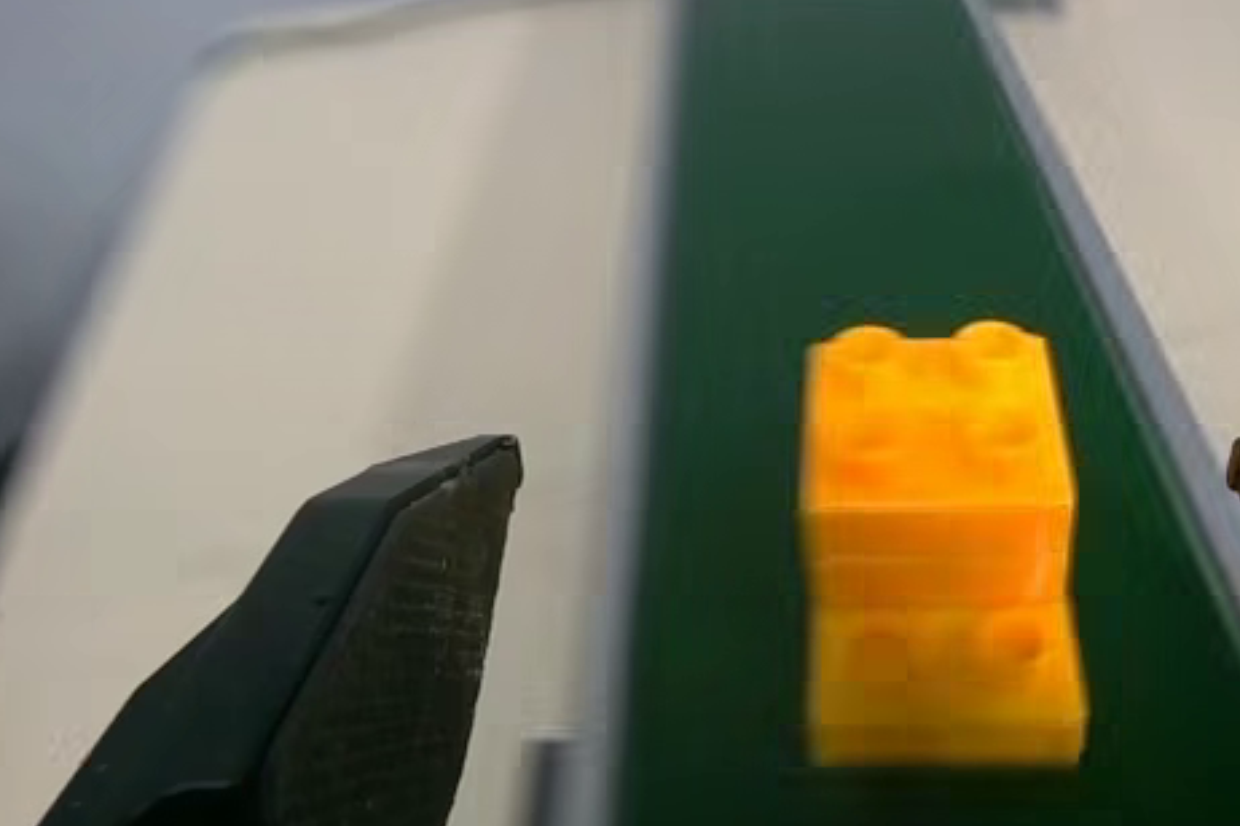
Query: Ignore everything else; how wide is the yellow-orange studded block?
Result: Around 1.1 inches
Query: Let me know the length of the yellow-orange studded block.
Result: Around 1.8 inches
